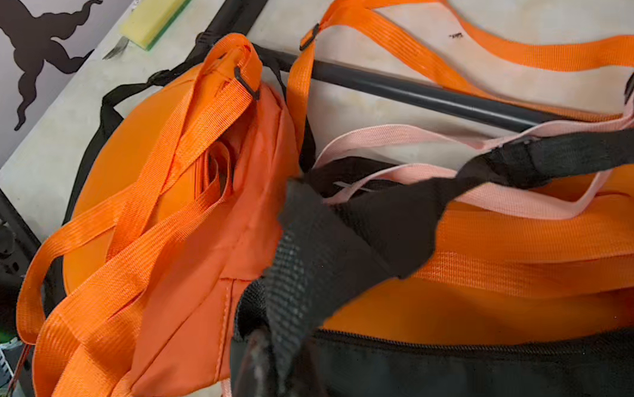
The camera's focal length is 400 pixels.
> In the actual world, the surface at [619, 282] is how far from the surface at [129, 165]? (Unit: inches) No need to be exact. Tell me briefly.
Close to 16 inches.
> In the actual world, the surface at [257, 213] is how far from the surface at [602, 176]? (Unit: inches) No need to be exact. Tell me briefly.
Close to 9 inches.
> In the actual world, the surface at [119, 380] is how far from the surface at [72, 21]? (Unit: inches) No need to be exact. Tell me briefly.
Close to 23 inches.
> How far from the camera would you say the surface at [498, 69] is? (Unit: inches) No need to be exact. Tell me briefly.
It's about 15 inches away.
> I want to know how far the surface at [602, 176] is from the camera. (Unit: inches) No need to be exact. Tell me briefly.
Close to 11 inches.
